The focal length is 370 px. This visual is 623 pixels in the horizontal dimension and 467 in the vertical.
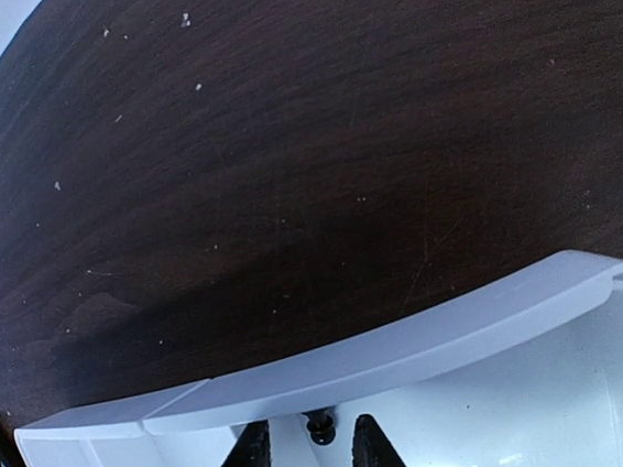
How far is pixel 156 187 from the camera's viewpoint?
141 millimetres

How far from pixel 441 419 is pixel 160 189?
0.131 m

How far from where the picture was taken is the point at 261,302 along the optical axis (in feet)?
0.410

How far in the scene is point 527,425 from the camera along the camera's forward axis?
0.090 meters

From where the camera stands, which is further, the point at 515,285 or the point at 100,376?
the point at 100,376

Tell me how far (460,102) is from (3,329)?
31.7 cm

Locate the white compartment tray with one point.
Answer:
[389,351]

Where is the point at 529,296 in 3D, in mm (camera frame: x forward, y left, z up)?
(65, -44, -13)

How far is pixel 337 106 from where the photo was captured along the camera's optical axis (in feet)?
0.372

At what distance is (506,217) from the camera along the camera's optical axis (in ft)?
0.315

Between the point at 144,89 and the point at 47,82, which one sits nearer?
the point at 144,89

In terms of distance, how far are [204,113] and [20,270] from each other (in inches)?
6.86

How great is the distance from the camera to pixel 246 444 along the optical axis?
0.246 feet

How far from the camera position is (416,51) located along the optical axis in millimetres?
103

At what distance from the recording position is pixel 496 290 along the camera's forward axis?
0.279 feet

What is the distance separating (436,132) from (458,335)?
0.204 ft

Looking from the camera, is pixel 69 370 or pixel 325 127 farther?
pixel 69 370

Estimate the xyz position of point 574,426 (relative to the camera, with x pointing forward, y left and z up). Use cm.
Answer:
(8.5, -8.1, -6.0)
